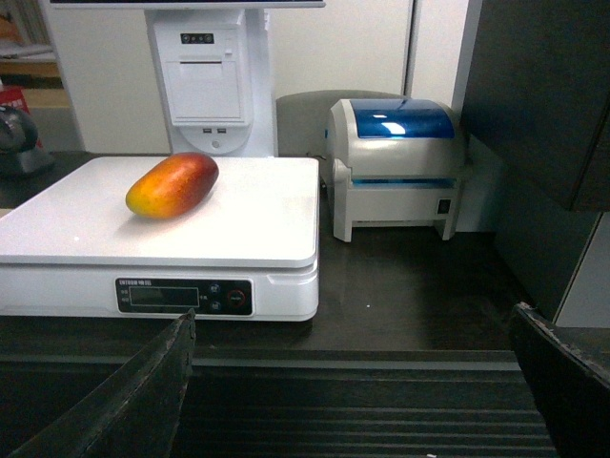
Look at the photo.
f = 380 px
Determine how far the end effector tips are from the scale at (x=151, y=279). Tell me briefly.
roughly 30.4 centimeters

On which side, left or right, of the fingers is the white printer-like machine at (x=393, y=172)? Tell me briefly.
I'd say right.

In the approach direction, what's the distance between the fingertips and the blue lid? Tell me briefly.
43.2 centimeters.

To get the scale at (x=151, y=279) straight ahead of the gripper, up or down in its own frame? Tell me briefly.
Move the gripper down.

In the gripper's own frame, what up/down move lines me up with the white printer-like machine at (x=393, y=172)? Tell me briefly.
Move the gripper 10.4 centimeters down.

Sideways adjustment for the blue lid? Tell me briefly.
7.7 centimeters right to line up with the blue lid.

